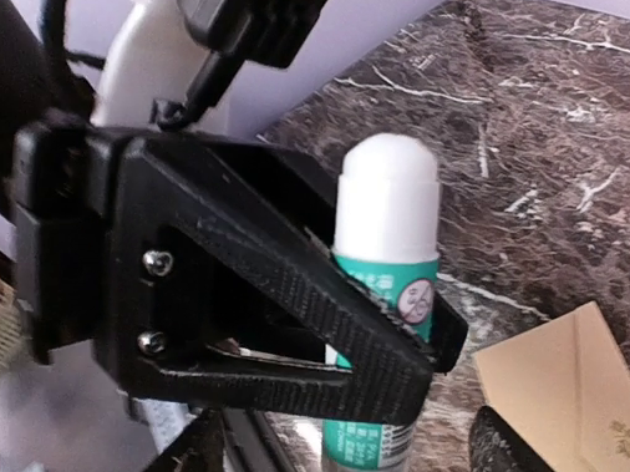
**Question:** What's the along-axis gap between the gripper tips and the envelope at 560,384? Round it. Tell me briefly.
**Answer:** Approximately 13 cm.

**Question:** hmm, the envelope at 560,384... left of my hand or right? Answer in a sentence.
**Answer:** That's right.

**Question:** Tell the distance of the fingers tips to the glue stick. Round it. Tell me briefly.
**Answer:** 6 cm in a straight line.

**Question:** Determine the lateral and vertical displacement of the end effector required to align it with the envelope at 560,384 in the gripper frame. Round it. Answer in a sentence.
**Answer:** You'd move 16 cm to the right and 15 cm down.

